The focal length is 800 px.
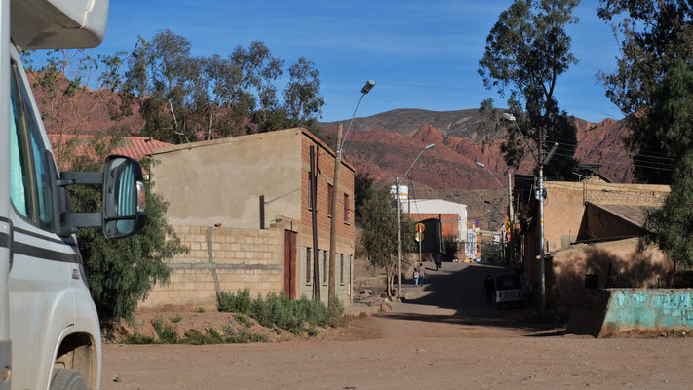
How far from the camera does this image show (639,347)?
16.4 m

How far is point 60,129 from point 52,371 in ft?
70.7

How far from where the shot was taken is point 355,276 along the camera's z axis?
65.0m

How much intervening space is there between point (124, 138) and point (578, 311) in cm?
1301

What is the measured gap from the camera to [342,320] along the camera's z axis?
1137 inches

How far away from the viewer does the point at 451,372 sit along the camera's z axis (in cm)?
1256

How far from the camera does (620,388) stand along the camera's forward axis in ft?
35.5

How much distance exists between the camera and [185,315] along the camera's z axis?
2111cm

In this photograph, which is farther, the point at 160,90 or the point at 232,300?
the point at 160,90

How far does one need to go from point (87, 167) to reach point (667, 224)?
1727 cm

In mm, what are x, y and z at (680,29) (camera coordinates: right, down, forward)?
(19474, -9624, 46344)

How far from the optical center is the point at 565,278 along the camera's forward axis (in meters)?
32.3

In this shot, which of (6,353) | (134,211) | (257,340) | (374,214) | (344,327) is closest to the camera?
(6,353)

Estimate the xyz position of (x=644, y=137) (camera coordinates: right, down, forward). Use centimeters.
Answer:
(1874, -358, 5000)

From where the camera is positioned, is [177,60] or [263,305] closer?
[263,305]

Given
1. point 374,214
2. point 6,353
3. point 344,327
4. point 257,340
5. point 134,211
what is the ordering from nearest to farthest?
point 6,353 → point 134,211 → point 257,340 → point 344,327 → point 374,214

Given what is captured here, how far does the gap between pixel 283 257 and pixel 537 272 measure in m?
17.8

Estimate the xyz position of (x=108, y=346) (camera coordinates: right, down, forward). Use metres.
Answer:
(-5.03, 3.20, 16.81)

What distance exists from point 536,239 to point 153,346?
31252mm

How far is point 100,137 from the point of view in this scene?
18.1 meters

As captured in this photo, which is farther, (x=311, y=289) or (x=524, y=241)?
(x=524, y=241)

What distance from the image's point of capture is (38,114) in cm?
377

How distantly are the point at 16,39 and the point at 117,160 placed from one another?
68 centimetres
